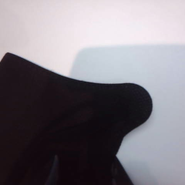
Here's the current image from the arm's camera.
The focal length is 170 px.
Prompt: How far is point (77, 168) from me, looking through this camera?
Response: The camera sees point (77, 168) at a depth of 10.2 centimeters.

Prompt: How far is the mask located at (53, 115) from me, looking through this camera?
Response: The camera sees the mask located at (53, 115) at a depth of 10.8 centimeters.

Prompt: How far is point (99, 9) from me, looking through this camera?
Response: The camera sees point (99, 9) at a depth of 11.2 centimeters.

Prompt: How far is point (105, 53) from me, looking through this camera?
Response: The camera sees point (105, 53) at a depth of 11.0 centimeters.

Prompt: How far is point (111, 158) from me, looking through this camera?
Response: The camera sees point (111, 158) at a depth of 10.1 centimeters.

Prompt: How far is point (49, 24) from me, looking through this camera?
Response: The camera sees point (49, 24) at a depth of 11.8 centimeters.

